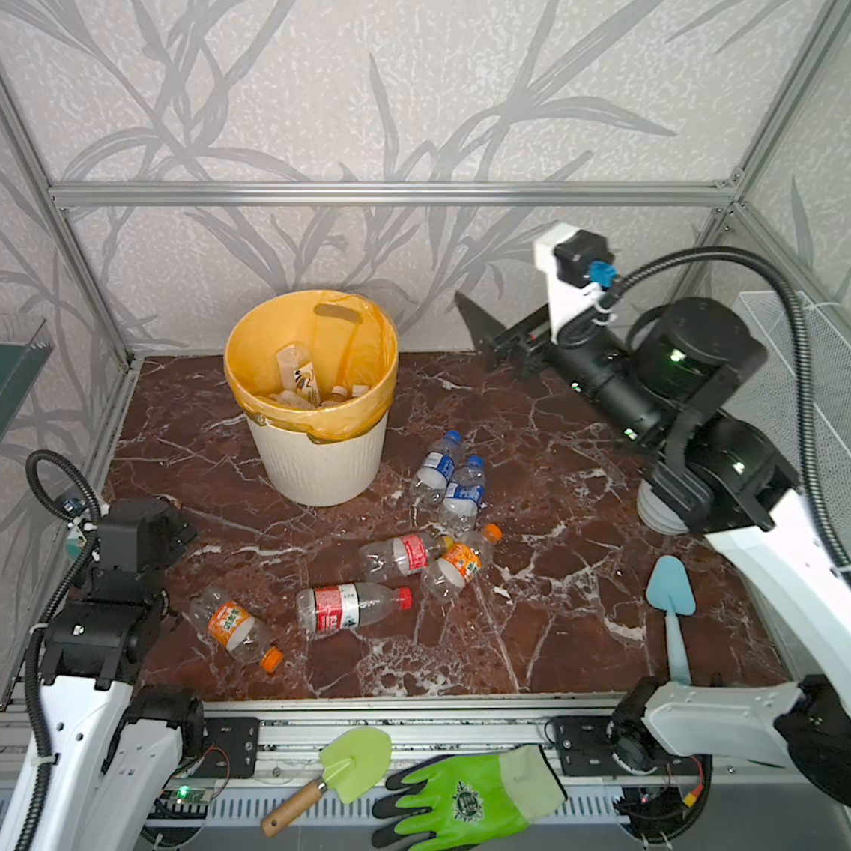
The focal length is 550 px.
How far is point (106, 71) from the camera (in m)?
0.826
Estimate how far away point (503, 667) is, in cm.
82.0
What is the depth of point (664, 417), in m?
0.422
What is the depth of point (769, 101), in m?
0.862
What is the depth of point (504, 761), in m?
0.725
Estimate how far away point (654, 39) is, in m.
0.808
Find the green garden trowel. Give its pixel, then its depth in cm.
(353, 760), 73.2 cm
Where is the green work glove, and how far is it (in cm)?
(473, 801), 69.6 cm
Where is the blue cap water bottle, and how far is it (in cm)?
(437, 470), 97.4 cm
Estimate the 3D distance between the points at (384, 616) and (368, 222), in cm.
68.9
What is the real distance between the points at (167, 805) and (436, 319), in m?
0.960
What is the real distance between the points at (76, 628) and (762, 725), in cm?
61.3
